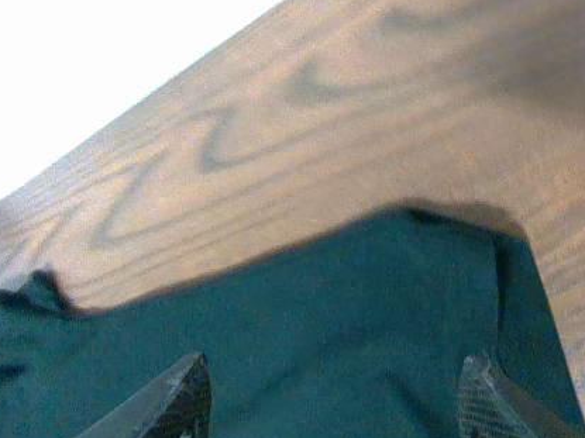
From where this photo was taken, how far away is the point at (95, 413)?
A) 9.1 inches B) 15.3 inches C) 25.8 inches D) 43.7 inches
B
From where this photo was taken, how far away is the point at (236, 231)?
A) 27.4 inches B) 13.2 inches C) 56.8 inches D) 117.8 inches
B
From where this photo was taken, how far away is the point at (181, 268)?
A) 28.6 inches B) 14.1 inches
B
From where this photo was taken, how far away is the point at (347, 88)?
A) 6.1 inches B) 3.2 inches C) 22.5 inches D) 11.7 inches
D
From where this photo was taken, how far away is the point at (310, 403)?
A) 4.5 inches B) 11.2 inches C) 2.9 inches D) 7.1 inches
B
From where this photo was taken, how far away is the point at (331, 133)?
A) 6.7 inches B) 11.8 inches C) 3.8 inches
B
